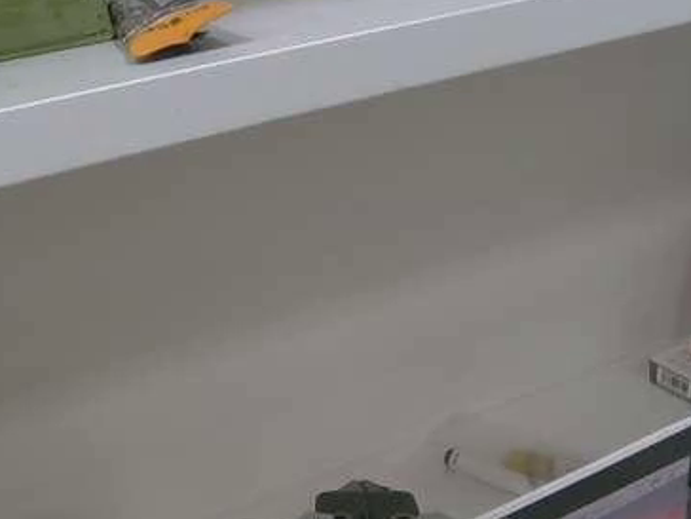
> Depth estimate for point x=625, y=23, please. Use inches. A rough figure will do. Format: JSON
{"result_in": 10}
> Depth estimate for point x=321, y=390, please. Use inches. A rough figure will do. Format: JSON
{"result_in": 21}
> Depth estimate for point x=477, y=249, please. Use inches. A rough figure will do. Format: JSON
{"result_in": 22}
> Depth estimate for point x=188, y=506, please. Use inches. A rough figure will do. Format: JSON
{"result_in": 21}
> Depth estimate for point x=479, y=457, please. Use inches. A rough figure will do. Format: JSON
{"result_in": 22}
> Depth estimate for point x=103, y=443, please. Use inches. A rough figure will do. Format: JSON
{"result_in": 19}
